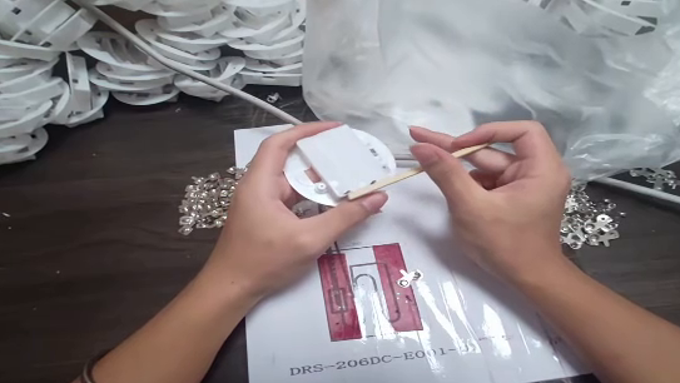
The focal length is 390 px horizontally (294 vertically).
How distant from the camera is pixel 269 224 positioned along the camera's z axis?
213 millimetres

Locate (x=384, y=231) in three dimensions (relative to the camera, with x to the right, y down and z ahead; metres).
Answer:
(0.033, 0.041, 0.290)

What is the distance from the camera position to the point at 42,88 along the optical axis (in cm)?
34.3

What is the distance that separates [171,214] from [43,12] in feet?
0.706

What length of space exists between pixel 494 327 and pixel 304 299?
0.127m

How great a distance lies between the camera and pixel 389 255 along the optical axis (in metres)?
0.277

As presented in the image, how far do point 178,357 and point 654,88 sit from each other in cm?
37.5

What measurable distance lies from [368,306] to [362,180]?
0.371 feet

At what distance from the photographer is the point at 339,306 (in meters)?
0.255

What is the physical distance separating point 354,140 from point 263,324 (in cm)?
16.9

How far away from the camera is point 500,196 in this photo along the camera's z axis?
8.30 inches

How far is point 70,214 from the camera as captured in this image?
32.0 cm

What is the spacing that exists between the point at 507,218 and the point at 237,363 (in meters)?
0.202

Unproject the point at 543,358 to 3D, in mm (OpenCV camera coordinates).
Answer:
(126, 139, 228)

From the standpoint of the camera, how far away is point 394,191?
12.02 inches

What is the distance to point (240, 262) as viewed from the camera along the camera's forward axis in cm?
21.3

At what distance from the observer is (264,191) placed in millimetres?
220

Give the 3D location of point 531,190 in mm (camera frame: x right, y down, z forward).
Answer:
(102, 0, 208)
